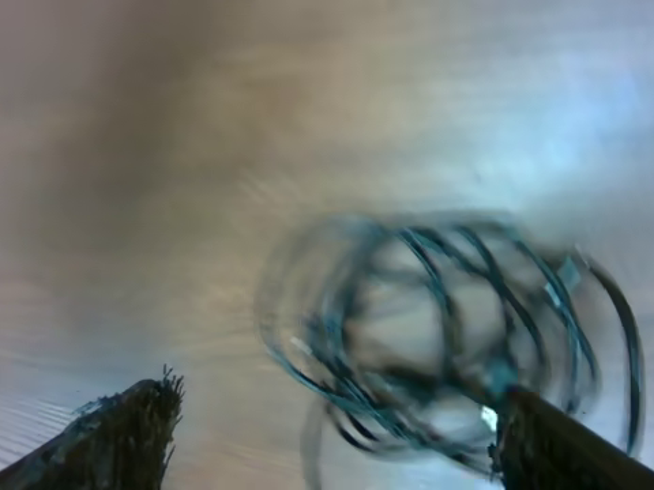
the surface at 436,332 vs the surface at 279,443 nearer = The surface at 436,332
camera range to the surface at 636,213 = 21.6cm
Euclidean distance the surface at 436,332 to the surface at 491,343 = 3.2cm
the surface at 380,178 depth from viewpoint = 27.2cm
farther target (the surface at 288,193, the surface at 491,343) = The surface at 288,193
